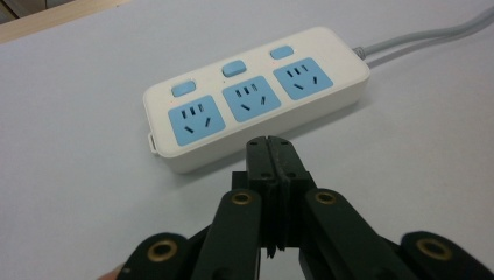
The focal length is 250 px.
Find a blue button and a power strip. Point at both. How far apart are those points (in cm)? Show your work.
Blue button: at (233, 68), depth ~ 19.7 cm
Power strip: at (251, 96), depth ~ 18.3 cm
Difference in the image plane ~ 2.8 cm
Depth difference = 19.7 - 18.3 = 1.4 cm
Distance = sqrt(difference in the image plane**2 + depth difference**2) = sqrt(2.8**2 + 1.4**2) = 3.1 cm
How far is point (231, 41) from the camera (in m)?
0.26
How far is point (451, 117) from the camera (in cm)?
19.8
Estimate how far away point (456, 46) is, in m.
0.24
